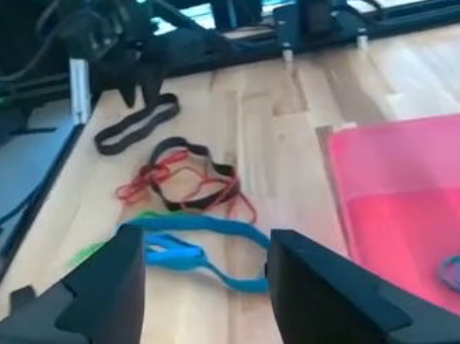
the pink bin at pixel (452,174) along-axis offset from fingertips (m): 0.253
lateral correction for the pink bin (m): right by 0.230
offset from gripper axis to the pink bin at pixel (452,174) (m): right by 0.230 and down by 0.084
